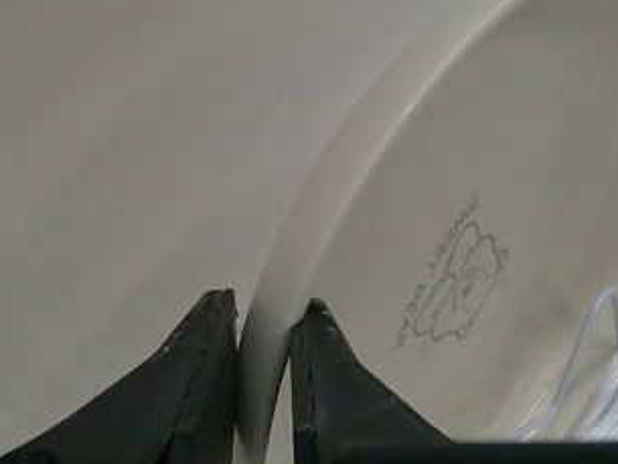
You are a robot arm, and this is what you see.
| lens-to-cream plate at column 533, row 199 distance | 213 mm |
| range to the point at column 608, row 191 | 235 mm |
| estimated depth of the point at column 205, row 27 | 260 mm |
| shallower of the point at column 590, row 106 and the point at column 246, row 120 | the point at column 590, row 106 |
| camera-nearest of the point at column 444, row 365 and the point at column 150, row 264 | the point at column 444, row 365 |
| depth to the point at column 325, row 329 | 122 mm |
